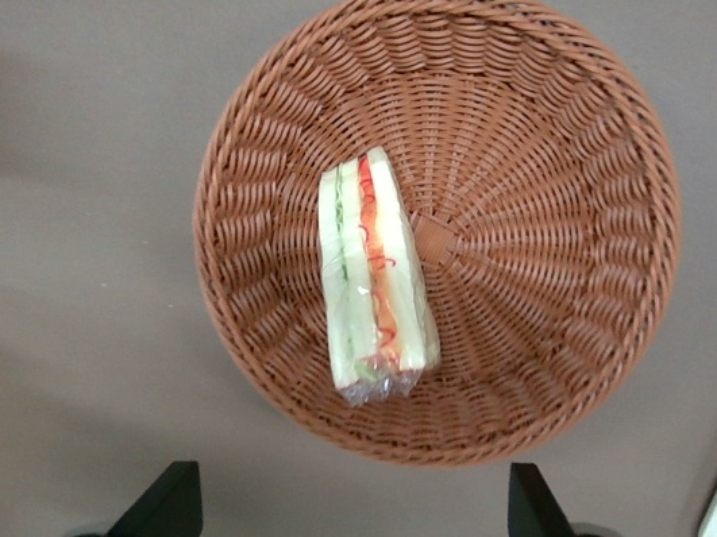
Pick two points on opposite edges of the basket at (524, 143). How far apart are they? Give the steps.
Physical size: about 28.9 cm
Opposite edges: (195, 224), (678, 224)
Size in the image = 678 - 195 = 483 px
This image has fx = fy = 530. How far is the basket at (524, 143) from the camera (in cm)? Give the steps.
Depth = focal length * physical size / size in the image = 530 * 28.9 / 483 = 31.7 cm
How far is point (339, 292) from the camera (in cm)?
27.6
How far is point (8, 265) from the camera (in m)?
0.39
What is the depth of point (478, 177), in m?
0.34
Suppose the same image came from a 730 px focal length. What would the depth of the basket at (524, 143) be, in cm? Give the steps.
Depth = focal length * physical size / size in the image = 730 * 28.9 / 483 = 43.7 cm
